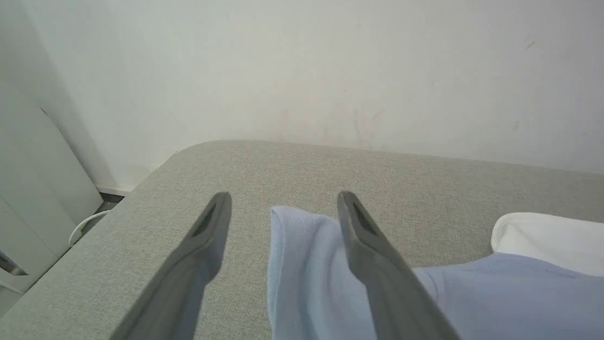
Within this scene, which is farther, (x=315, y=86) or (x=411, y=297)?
(x=315, y=86)

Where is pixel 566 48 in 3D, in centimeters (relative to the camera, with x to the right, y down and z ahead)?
(38.2, -17.7, 37.7)

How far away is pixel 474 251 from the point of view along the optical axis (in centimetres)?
22.4

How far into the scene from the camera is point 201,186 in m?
0.33

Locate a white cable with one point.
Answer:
[97,216]

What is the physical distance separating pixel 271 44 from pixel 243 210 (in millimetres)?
331

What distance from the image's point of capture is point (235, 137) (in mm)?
620

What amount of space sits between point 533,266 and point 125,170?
94.4 centimetres

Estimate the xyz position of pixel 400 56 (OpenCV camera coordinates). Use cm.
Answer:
(16.0, -18.5, 44.3)

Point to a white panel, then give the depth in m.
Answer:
(7,189), 0.572 m

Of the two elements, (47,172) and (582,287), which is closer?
(582,287)

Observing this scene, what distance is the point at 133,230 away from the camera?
282 millimetres

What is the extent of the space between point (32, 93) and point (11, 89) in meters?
0.12

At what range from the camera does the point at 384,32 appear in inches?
16.85

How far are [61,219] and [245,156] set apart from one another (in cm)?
71.6

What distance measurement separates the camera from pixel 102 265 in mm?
246

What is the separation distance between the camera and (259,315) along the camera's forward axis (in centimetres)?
19.1

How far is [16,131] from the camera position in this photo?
594mm

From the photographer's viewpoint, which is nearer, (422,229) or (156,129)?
(422,229)
